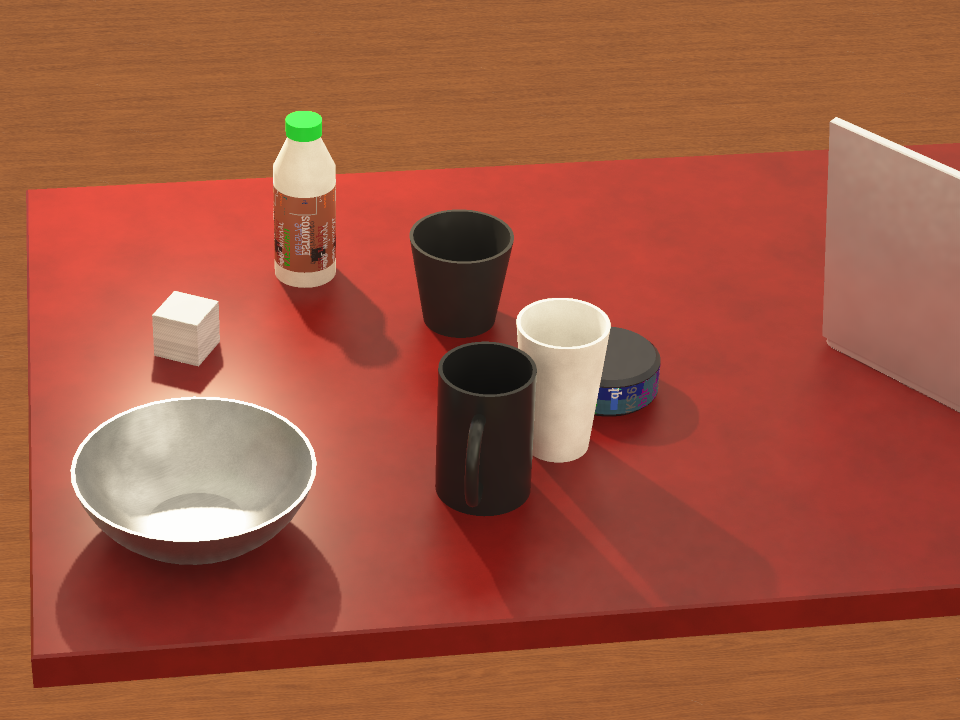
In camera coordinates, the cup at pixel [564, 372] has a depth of 1.86m.
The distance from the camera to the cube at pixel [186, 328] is 1.99m.
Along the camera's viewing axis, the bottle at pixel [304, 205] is 2.07m out.
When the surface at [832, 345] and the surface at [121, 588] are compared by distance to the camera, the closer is the surface at [121, 588].
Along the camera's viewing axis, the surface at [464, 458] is 1.83m out.
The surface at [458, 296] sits 2.02m from the camera.
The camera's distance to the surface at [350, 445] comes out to 1.93m.
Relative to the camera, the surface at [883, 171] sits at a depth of 1.91m.
